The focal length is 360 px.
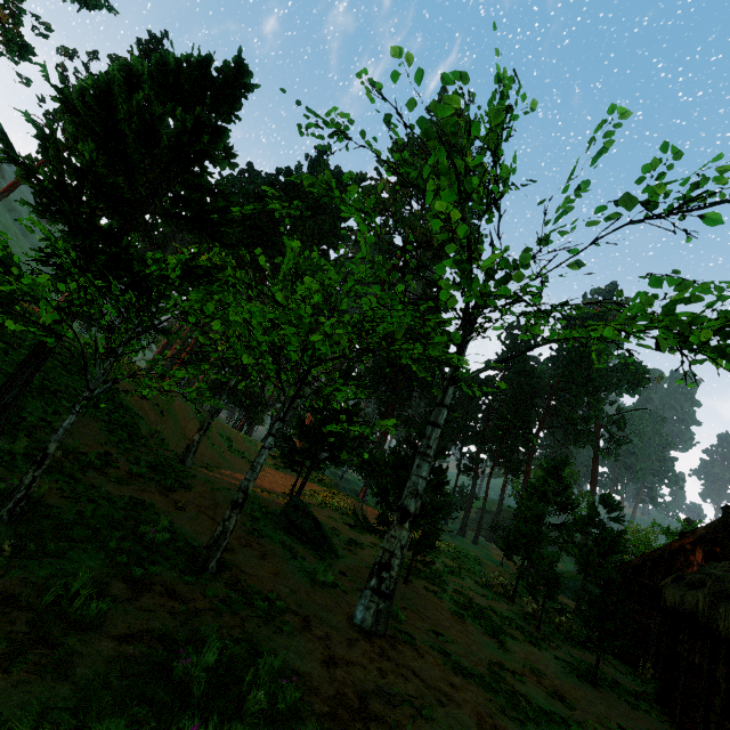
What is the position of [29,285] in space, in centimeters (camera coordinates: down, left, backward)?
(-110, 468, -509)

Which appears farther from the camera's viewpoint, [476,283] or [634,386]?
[634,386]

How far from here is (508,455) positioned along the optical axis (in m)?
55.6

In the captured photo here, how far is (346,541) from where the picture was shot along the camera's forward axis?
729 inches

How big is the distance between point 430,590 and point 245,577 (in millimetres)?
10677

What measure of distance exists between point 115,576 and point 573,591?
47.6 meters

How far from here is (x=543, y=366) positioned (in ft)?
222

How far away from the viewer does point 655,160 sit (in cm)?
781

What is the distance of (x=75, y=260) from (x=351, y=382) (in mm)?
6415

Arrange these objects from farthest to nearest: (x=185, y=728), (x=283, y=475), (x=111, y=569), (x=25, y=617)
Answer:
(x=283, y=475)
(x=111, y=569)
(x=25, y=617)
(x=185, y=728)

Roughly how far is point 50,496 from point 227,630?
4.73 meters

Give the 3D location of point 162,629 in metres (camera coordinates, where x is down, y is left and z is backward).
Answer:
(3.51, 2.69, -4.85)

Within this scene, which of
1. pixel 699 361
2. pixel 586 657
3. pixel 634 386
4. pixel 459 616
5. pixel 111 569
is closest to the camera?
pixel 111 569

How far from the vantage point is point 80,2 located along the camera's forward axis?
80.5 ft

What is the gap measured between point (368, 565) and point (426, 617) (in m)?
3.98

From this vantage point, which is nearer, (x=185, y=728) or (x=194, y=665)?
(x=185, y=728)

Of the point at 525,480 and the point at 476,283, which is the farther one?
the point at 525,480

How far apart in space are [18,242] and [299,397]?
326ft

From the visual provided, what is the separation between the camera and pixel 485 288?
8258 millimetres

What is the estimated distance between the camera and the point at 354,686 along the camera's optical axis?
5.45 m

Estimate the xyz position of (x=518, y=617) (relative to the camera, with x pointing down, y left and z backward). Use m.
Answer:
(12.60, -7.65, -18.20)

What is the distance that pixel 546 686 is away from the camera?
10672 mm

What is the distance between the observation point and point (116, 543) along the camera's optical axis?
640 cm
